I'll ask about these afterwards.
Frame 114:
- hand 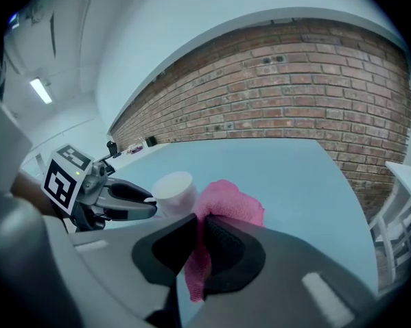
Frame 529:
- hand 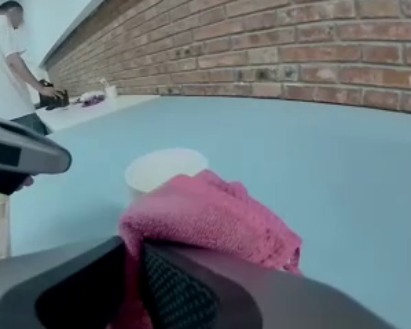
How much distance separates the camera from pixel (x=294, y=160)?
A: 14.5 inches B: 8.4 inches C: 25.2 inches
A
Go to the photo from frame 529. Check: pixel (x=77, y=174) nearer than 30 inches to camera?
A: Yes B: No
A
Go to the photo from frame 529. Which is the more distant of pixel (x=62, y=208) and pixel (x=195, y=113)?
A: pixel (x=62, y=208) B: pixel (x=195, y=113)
B
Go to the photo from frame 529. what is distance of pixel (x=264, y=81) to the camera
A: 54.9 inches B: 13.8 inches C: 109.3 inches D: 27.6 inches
D
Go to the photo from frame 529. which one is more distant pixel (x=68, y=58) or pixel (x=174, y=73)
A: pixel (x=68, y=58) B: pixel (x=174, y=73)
A
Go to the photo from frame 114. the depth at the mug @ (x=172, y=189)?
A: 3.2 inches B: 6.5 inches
B
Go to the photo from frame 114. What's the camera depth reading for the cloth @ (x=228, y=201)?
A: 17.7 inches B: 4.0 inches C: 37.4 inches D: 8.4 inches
B
